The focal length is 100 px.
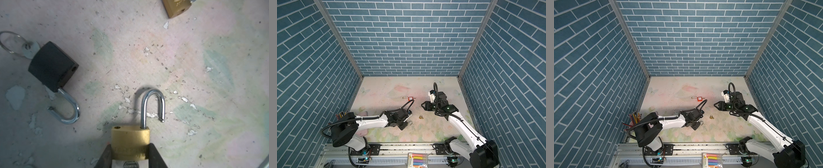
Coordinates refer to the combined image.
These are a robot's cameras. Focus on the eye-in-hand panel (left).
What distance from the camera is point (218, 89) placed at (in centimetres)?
11.2

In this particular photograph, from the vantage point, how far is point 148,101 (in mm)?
103

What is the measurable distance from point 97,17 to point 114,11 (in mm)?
18

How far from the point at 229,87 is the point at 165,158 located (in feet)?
0.331

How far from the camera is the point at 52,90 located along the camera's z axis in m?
0.084

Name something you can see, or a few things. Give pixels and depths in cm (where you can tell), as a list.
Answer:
- brass padlock (130,136): 8.3 cm
- key (130,166)

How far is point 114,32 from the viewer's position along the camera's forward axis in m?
0.101

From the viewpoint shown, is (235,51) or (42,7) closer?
(42,7)

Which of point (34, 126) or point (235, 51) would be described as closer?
point (34, 126)

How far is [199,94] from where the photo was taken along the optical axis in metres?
0.109

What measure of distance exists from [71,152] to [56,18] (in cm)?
12.5

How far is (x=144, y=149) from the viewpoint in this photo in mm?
84

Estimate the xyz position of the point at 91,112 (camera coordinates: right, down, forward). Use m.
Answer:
(-0.044, 0.027, 0.096)

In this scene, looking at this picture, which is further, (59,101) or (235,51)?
(235,51)

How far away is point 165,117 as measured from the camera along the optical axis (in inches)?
4.12

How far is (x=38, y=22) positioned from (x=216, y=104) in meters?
0.197

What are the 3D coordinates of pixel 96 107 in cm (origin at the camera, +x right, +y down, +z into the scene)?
(-3.9, 2.3, 9.7)

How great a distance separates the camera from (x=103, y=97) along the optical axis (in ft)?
0.321
